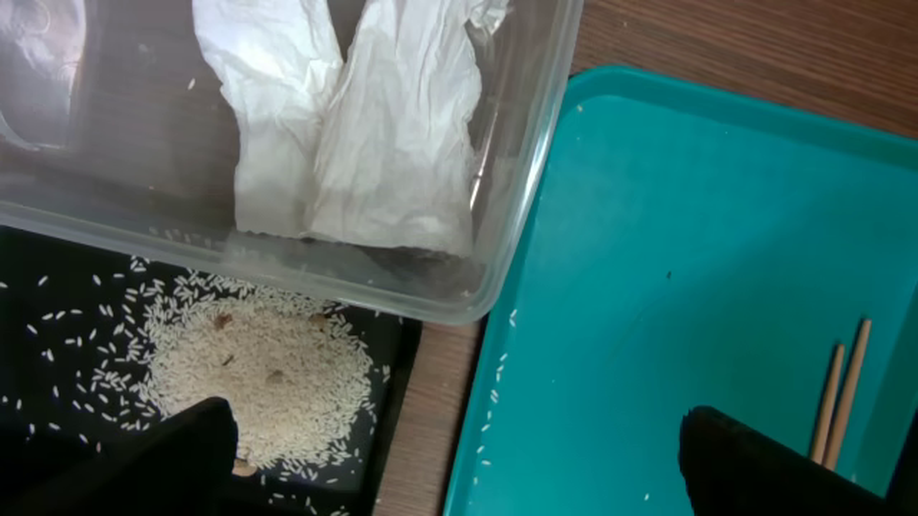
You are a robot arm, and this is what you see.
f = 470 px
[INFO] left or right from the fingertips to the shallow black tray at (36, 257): left
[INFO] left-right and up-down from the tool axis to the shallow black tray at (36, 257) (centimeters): 25.5 to the left, 4.9 down
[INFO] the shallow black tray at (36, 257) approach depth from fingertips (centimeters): 17.8
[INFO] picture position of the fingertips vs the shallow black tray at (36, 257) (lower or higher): lower
